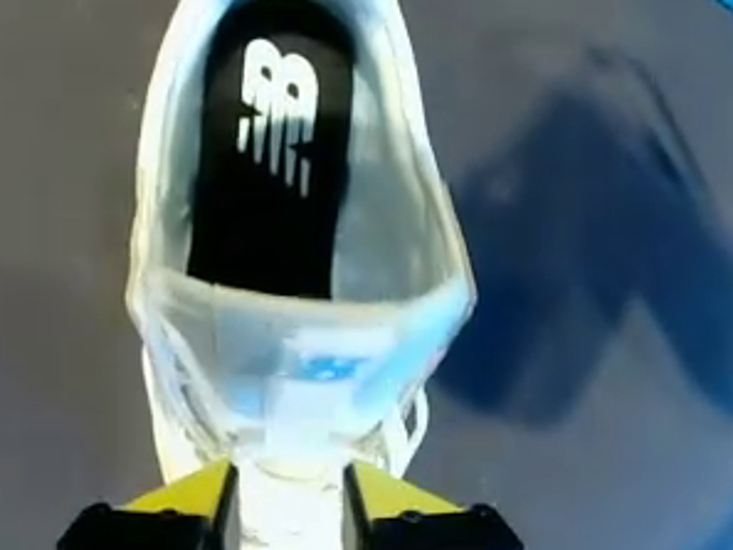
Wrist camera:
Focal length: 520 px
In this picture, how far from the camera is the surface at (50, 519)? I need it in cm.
It's roughly 23.2 centimetres from the lens.
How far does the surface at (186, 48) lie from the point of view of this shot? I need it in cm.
Somewhere near 14.0 centimetres.
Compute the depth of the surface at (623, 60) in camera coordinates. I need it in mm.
Somewhere near 264 millimetres.
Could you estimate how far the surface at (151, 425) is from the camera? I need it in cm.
Estimated at 23.7 centimetres.
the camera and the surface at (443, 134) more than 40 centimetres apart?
No.
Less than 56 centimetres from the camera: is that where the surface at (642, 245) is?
Yes.
